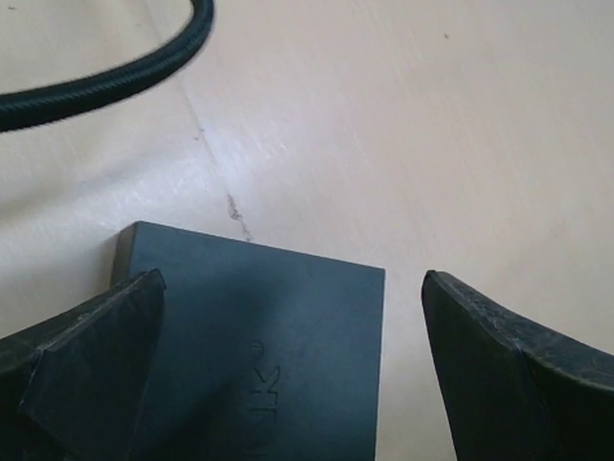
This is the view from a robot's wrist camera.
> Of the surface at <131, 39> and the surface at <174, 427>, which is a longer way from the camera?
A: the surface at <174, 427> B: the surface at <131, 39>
B
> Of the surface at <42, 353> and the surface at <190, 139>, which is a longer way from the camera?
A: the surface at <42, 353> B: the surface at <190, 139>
B
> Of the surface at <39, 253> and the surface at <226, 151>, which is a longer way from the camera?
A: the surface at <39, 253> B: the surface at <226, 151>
B
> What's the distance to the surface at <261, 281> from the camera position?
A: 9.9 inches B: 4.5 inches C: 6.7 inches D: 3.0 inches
C
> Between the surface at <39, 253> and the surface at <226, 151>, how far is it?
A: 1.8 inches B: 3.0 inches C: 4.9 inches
B
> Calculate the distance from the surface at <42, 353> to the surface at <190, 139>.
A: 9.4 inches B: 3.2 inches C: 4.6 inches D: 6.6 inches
C
